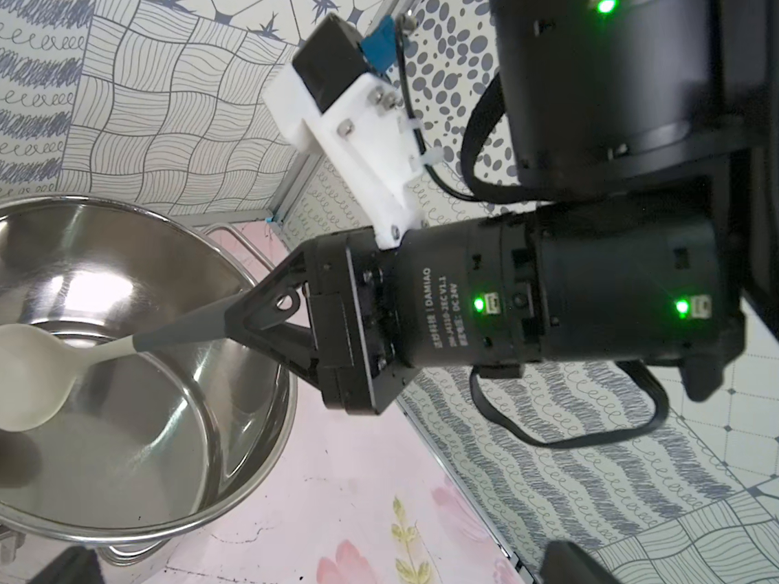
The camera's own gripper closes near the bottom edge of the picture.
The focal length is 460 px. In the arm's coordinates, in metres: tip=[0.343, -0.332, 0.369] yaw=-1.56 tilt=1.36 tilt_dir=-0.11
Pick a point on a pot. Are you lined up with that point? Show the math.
Pot: pixel (99, 261)
Where the gripper would land if lowered straight down: below the image
Gap right in the image ≈ -0.110 m
Gap up in the image ≈ 0.311 m
Image right, in the arm's axes = (cos(yaw), sin(yaw)) = (cos(-1.56), sin(-1.56)) = (0.011, -1.000)
Image up, in the arm's axes = (-sin(yaw), cos(yaw)) = (1.000, 0.011)
Move = gap right × image right + gap up × image up = -0.110 × (0.011, -1.000) + 0.311 × (1.000, 0.011) = (0.310, 0.113) m
Goal = tip + move = (0.343, -0.332) + (0.310, 0.113) = (0.653, -0.219) m
Distance to move = √(0.310² + 0.113²) = 0.330 m
Lined up (within 0.02 m)? 0.330 ≥ 0.02, so no
